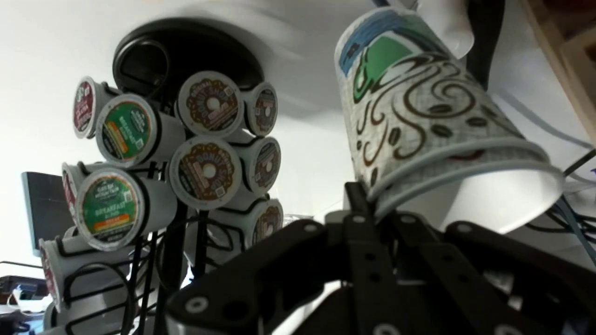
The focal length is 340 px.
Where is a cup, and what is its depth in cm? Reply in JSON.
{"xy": [450, 166], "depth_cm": 12.9}
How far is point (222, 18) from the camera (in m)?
0.298
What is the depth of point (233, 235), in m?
0.253
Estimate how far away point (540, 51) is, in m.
0.356
